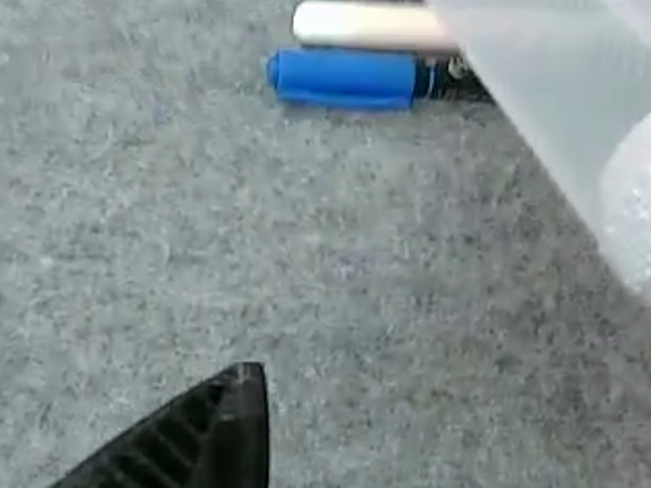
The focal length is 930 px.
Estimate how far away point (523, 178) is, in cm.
27.1
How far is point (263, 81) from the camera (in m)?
0.26
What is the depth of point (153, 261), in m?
0.24
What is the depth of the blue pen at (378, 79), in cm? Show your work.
Physical span ~ 1.6 cm
Edges: (376, 108), (380, 52)
Span in the image = sqrt((380 - 376)**2 + (108 - 52)**2) = 56 px
Distance from the camera = focal length * physical span / span in the image = 930 * 1.6 / 56 = 26.6 cm
